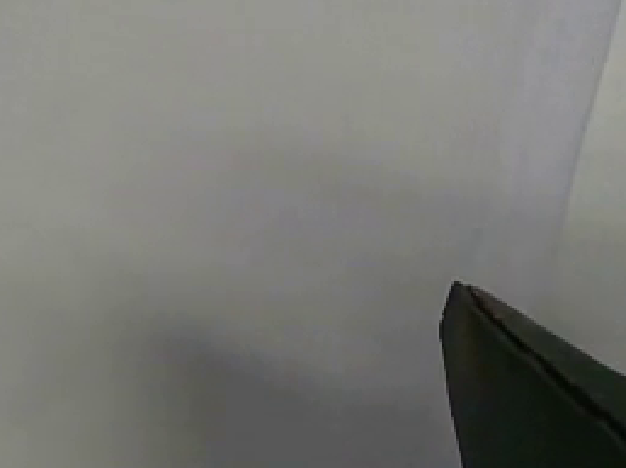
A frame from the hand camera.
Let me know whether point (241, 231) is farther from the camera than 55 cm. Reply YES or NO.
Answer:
NO.
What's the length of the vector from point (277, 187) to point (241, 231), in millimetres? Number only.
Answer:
14
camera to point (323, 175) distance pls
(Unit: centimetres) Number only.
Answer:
23.1
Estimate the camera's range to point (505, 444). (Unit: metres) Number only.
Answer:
0.123
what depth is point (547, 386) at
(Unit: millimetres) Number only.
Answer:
108
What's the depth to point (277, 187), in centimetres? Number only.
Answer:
23.2
